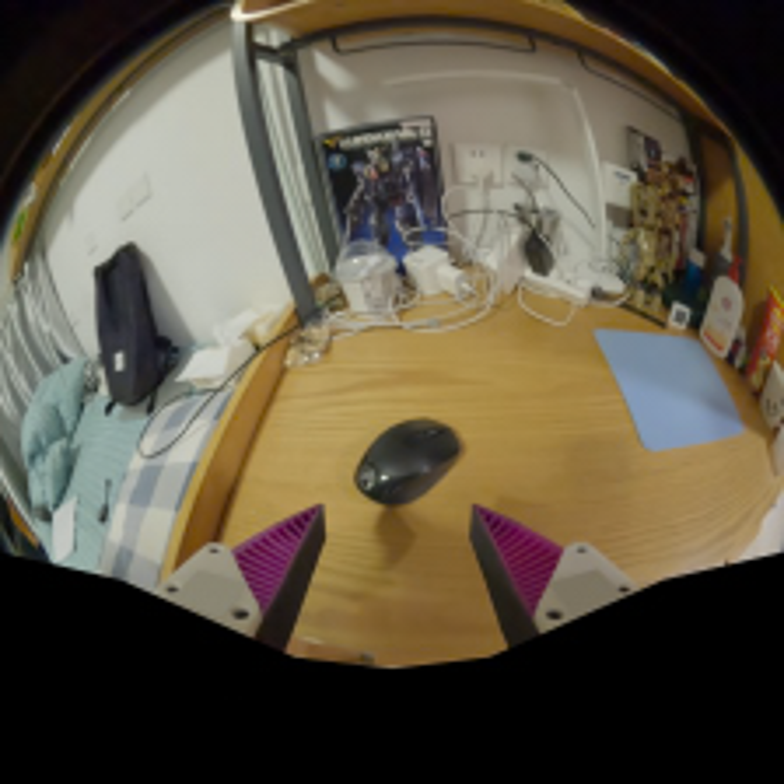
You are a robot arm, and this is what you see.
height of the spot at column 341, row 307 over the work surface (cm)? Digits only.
1.6
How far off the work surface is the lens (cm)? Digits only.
25.4
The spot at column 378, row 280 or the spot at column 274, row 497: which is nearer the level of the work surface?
spot at column 274, row 497
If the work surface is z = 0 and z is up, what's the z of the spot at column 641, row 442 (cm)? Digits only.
0.0
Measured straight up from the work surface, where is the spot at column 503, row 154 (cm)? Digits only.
22.8
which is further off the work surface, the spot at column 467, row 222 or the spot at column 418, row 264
spot at column 467, row 222
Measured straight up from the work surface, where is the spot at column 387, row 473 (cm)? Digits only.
3.3
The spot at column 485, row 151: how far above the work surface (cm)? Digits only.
23.3
